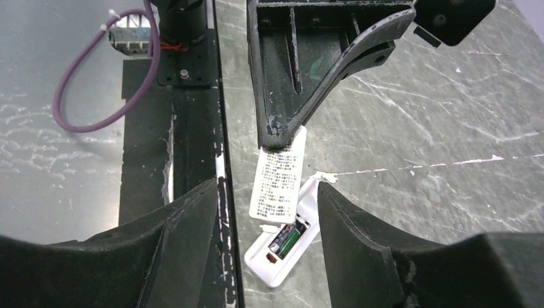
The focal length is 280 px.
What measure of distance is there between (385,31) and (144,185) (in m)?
0.285

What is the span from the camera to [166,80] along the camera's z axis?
14.79 inches

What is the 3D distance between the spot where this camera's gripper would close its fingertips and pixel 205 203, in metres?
0.037

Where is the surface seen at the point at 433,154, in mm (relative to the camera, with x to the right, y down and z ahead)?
(237, 2, 419)

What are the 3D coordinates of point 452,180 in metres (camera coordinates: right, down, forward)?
(0.257, 0.041, 0.405)

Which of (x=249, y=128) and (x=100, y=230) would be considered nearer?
(x=100, y=230)

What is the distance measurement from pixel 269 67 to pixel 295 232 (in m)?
0.206

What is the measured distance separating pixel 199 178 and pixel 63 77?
0.218 metres

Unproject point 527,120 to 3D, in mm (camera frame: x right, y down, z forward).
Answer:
(447, -58, 492)

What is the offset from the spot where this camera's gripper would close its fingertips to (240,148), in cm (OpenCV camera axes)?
(-4.2, -2.4, 21.4)

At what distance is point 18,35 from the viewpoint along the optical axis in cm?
36.8

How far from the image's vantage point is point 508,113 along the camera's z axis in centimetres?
49.0

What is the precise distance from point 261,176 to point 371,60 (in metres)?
0.117

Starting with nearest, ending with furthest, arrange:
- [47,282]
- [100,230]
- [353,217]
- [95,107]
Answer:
[47,282]
[353,217]
[100,230]
[95,107]

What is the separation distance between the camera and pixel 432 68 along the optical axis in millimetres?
502

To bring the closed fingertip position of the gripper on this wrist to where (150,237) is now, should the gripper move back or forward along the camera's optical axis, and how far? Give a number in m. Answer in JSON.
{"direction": "back", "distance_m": 0.075}

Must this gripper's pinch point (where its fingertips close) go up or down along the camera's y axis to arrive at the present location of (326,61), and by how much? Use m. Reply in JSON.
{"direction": "up", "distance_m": 0.072}

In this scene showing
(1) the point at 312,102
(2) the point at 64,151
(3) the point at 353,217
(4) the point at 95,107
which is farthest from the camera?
(4) the point at 95,107

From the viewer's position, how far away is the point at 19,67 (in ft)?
1.144

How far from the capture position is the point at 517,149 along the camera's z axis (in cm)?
45.6

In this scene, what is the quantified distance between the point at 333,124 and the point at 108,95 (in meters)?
0.305

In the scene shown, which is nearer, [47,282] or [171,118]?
[47,282]

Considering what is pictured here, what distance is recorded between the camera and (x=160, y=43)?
1.285ft

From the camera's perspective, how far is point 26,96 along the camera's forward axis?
1.096 ft

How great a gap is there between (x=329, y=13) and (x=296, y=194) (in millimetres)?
107

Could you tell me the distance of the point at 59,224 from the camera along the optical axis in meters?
0.284

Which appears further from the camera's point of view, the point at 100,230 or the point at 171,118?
the point at 171,118
